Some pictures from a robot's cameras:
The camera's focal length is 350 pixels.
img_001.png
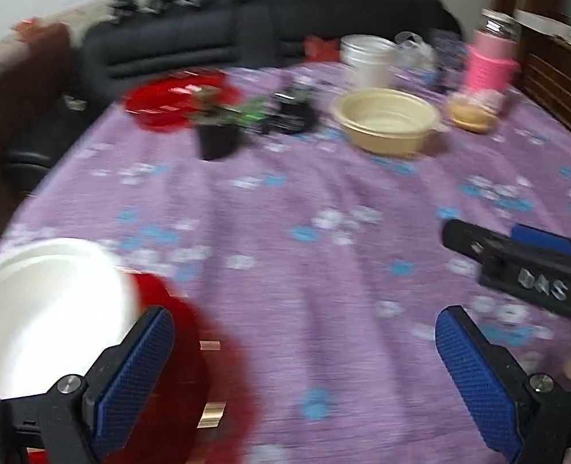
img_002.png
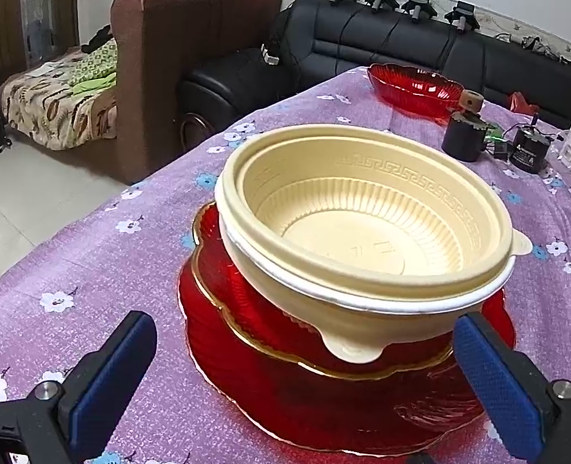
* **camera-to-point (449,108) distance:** 50 cm
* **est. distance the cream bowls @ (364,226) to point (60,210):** 166 cm
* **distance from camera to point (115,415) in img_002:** 7 cm
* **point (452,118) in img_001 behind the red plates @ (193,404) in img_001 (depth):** 30 cm
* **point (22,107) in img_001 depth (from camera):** 113 cm
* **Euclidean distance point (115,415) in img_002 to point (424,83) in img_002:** 72 cm
